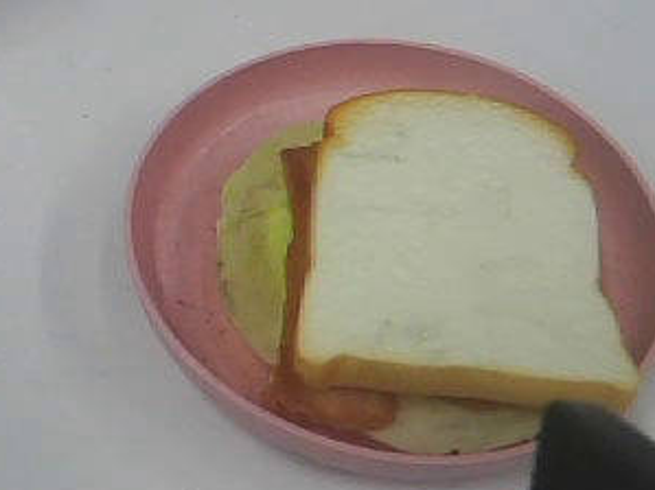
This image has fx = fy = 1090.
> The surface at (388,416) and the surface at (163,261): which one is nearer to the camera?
the surface at (388,416)
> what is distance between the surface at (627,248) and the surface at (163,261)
18.2 centimetres
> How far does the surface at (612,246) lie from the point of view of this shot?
44.8 centimetres
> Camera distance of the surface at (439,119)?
43.4 centimetres
